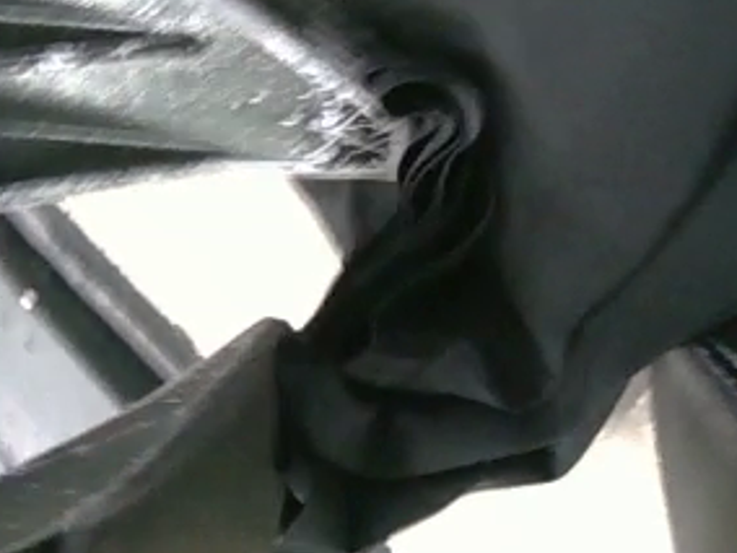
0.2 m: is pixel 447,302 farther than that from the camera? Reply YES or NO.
NO

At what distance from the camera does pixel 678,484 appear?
12.9 cm

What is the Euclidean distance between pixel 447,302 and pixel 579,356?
2.1 cm

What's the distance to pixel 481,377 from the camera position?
14.7 cm

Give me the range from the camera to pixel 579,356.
14.4 cm

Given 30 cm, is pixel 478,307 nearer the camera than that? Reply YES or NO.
YES

